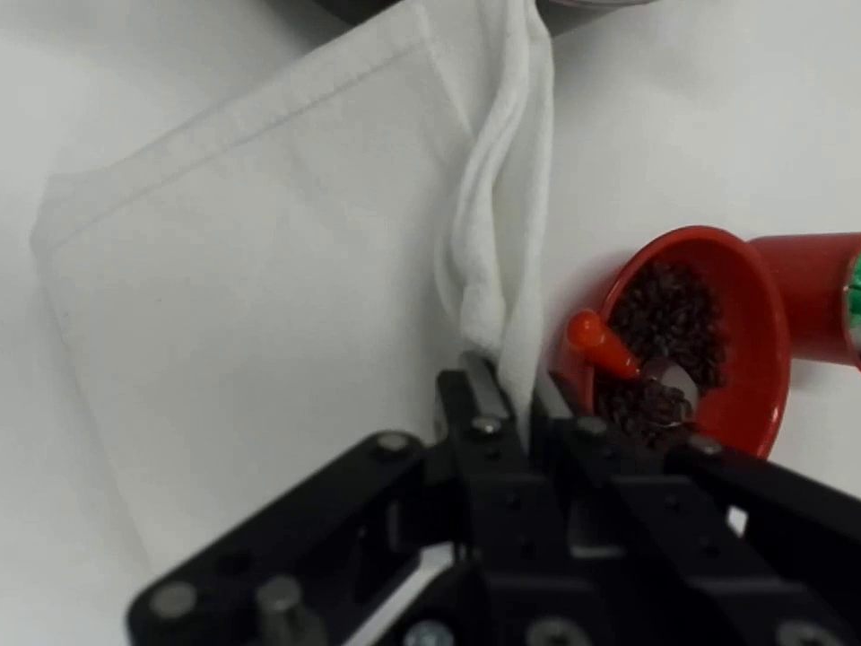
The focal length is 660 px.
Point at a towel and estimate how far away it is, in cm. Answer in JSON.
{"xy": [282, 261], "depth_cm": 19.1}
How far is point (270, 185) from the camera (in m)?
0.190
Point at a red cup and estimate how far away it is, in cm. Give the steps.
Pixel: (813, 258)
Edge pixels: (835, 234), (851, 365)
Apparent size = sqrt((851 - 835)^2 + (365 - 234)^2) = 132 px
Physical size ≈ 8.4 cm
Distance = focal length * physical size / apparent size = 660 * 8.4 / 132 = 42.0 cm
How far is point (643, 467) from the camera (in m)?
0.116
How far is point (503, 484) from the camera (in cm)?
10.3
